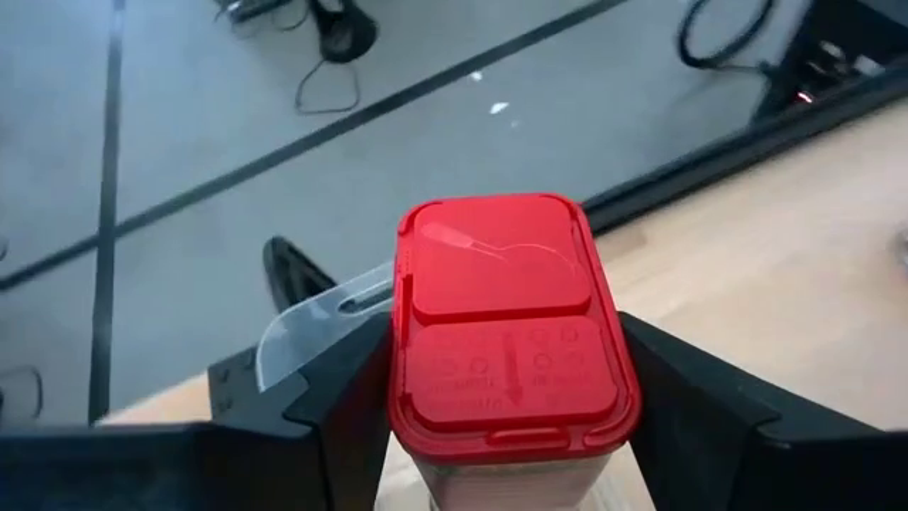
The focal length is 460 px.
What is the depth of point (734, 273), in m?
0.27
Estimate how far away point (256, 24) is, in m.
2.03
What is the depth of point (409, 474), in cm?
26.6
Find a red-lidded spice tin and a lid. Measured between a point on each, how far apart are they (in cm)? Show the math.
Red-lidded spice tin: pixel (505, 334), depth ≈ 8.8 cm
Lid: pixel (424, 425), depth ≈ 7.9 cm
Difference across the image ≈ 2.1 cm
Depth difference = 8.8 - 7.9 = 0.9 cm
Total distance = sqrt(difference across the image^2 + depth difference^2) = sqrt(2.1^2 + 0.9^2) = 2.3 cm
